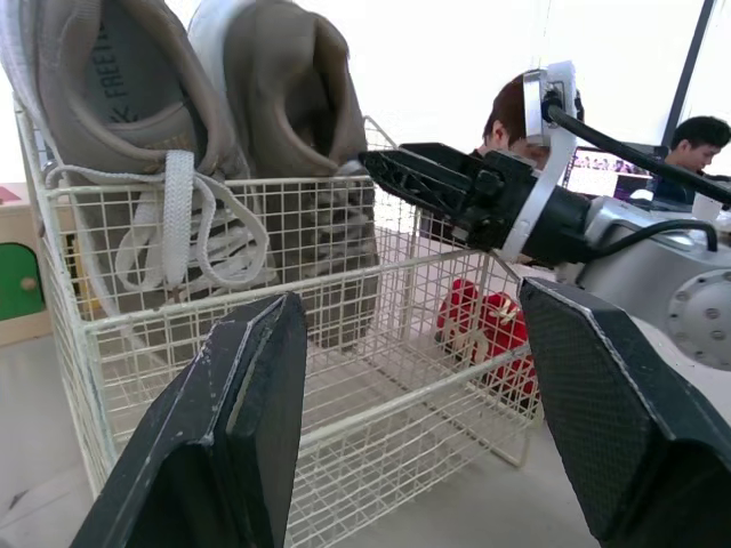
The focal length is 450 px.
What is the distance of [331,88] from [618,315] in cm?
27.1

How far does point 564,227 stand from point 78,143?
0.829ft

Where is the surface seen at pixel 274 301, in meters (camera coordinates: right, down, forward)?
(-0.017, 0.006, 0.083)

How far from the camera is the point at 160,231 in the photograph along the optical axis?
9.32 inches

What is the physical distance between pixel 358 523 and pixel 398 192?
0.20m

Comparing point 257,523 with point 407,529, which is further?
point 407,529

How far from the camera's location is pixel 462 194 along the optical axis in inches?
10.21

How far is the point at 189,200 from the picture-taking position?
0.723 feet

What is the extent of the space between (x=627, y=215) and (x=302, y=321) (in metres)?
0.22

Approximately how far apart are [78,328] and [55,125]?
106 mm

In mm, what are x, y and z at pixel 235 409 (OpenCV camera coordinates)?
(-18, 18, 60)

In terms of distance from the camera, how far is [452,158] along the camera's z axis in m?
0.28

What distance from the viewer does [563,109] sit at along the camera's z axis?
241 millimetres

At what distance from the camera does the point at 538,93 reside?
0.24m

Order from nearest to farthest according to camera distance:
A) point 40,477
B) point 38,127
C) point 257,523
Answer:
1. point 257,523
2. point 38,127
3. point 40,477

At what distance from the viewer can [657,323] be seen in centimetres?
23.3

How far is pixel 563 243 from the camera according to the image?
0.825 ft

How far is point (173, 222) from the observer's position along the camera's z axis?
0.22 m

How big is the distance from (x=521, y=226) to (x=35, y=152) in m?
0.25

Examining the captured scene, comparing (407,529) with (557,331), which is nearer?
(557,331)

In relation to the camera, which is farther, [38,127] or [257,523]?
[38,127]

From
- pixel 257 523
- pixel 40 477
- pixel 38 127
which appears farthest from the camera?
pixel 40 477

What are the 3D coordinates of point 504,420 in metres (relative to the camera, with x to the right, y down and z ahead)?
(0.112, 0.122, 0.369)
